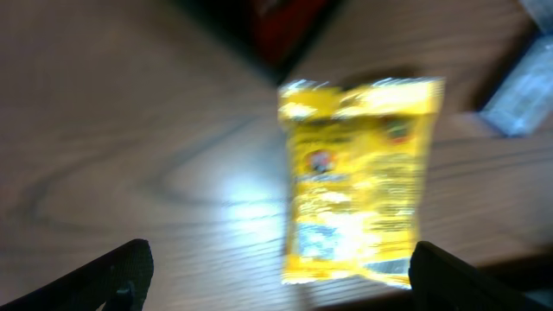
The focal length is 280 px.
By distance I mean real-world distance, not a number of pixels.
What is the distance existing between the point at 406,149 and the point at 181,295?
24.0cm

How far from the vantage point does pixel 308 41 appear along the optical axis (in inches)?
8.56

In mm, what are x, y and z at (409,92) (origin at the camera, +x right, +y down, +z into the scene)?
(98, -47, 208)

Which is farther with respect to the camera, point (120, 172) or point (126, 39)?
point (120, 172)

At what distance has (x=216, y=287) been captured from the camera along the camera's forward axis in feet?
0.871

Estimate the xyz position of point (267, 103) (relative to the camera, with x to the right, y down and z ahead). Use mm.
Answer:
(-9, -43, 227)

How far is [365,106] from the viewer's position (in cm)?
21.5

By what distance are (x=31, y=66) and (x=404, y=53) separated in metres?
0.291

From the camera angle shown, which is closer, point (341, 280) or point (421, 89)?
point (421, 89)

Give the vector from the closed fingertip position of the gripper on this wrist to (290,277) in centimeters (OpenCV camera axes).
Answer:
(1.1, 6.8, 13.9)

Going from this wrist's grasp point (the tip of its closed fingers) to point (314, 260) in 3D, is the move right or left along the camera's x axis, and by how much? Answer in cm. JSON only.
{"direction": "right", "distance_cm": 2.9}

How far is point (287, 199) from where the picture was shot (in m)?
0.248

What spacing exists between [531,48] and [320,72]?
162mm

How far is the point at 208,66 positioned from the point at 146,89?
0.053m

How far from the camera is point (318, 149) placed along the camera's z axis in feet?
0.684

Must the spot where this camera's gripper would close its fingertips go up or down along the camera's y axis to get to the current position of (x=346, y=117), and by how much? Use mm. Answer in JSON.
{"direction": "up", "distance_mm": 64}

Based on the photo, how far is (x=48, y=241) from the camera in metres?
0.247

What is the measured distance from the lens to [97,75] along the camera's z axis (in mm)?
216

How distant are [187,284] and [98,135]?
15.5cm

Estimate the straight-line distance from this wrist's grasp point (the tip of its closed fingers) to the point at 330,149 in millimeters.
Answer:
125

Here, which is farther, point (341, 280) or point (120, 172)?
point (341, 280)

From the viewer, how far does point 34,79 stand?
215 millimetres

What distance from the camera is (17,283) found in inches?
10.04

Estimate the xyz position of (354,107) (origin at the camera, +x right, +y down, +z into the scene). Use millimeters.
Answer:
(59, -37, 217)

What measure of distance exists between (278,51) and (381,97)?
0.086 metres
